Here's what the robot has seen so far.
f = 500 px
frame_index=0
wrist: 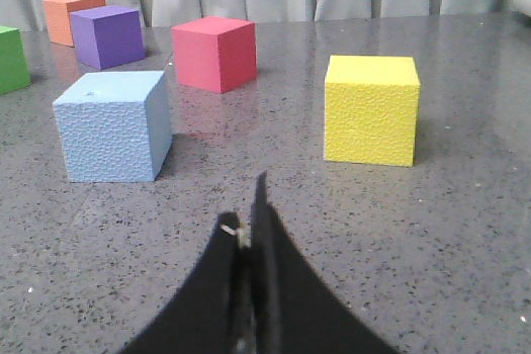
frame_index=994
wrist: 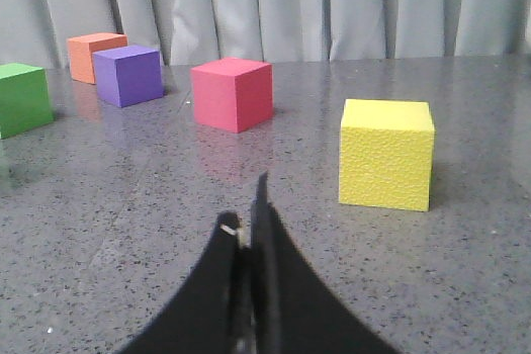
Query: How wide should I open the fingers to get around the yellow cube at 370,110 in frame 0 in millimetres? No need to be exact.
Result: 59
